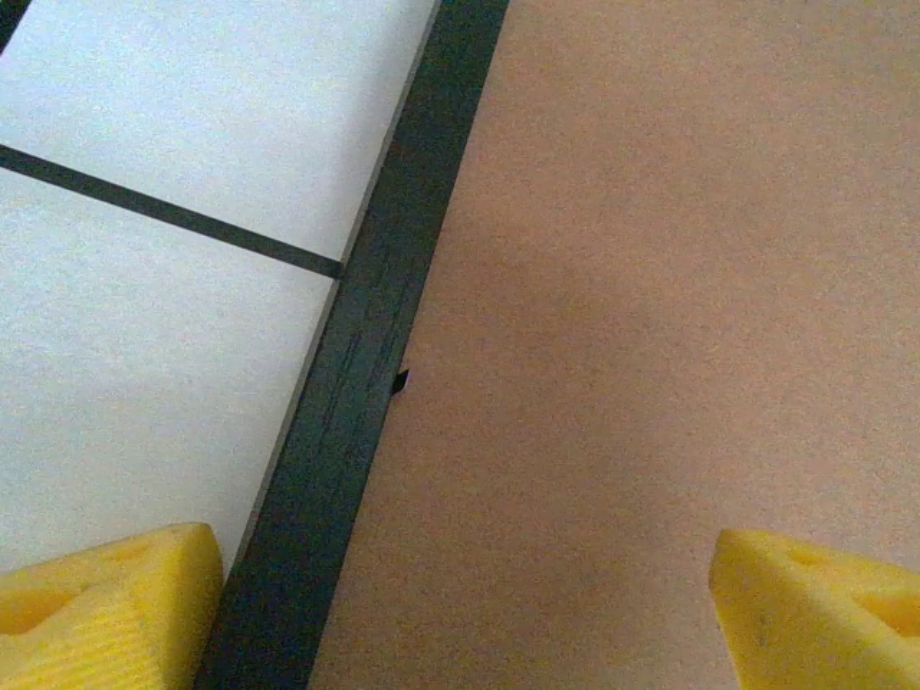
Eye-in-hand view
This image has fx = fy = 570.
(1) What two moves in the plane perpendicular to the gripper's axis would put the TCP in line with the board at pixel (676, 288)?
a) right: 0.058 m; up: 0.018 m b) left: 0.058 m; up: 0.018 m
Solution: a) right: 0.058 m; up: 0.018 m
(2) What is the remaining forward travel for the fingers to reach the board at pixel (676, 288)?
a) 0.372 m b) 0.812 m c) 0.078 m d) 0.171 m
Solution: c) 0.078 m
